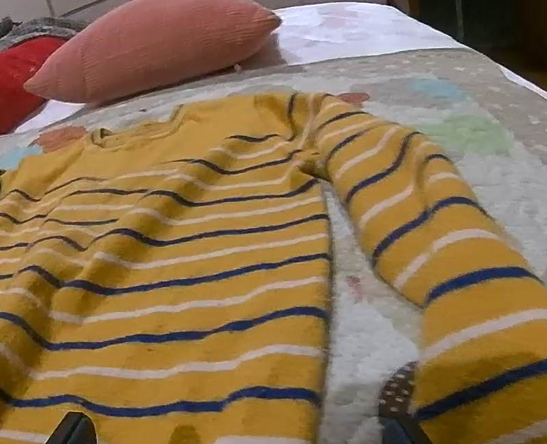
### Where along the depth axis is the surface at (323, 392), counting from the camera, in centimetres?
16.7

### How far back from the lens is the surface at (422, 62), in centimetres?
53.9

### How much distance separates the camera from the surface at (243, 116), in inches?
16.5

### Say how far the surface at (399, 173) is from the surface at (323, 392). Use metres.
0.134

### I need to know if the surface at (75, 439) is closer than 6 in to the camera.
Yes.

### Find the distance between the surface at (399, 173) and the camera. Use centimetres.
23.9

